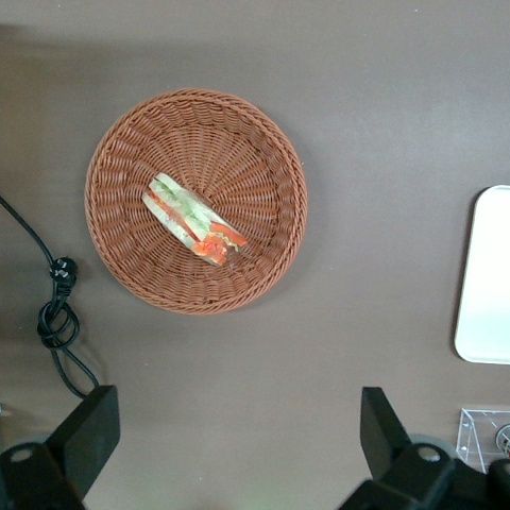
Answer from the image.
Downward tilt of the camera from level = 80 degrees
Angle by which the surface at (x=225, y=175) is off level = 3 degrees
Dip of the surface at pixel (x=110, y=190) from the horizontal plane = 57 degrees
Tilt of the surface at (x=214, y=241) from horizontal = 66 degrees
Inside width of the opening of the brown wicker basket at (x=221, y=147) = 10.8 inches
